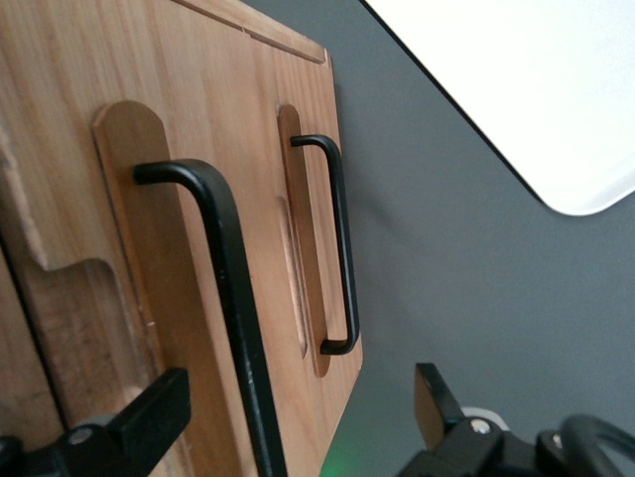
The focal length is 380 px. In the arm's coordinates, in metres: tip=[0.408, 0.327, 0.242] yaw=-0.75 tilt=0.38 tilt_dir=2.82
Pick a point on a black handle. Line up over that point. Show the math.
Black handle: at (331, 347)
Spot straight below the gripper: (399, 221)
Error right in the image ≈ -0.029 m
Error up in the image ≈ -0.071 m
Image right, in the arm's axes = (cos(yaw), sin(yaw)) = (cos(-0.75), sin(-0.75)) = (0.732, -0.682)
Image up, in the arm's axes = (-sin(yaw), cos(yaw)) = (0.682, 0.732)
Move = error right × image right + error up × image up = -0.029 × (0.732, -0.682) + (-0.071) × (0.682, 0.732) = (-0.070, -0.032) m
New position = tip + move = (0.408, 0.327) + (-0.070, -0.032) = (0.338, 0.295) m
Length of the move = √((-0.070)² + (-0.032)²) = 0.077 m
Already lined up (within 0.02 m)? 0.077 ≥ 0.02, so no
